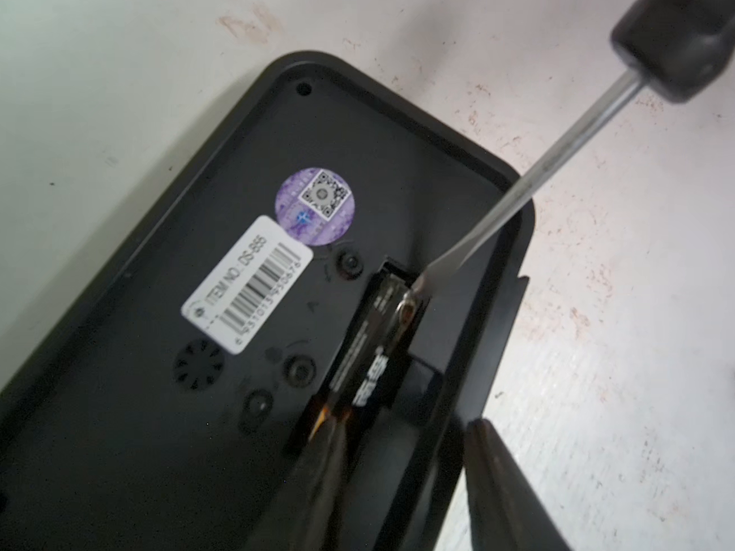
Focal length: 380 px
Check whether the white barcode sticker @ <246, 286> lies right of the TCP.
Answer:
No.
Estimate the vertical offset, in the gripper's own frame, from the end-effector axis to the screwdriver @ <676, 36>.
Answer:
It's 85 mm up.
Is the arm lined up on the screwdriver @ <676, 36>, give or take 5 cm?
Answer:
No.
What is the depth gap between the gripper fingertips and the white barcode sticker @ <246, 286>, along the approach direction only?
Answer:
23 mm from the fingertips.
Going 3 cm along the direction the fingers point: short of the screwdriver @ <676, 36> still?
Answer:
No.
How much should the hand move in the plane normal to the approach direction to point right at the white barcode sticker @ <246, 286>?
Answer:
Move 44 mm left and 26 mm up.
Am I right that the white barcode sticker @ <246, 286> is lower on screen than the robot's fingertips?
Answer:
No.
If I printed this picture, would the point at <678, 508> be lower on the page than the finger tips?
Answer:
Yes.
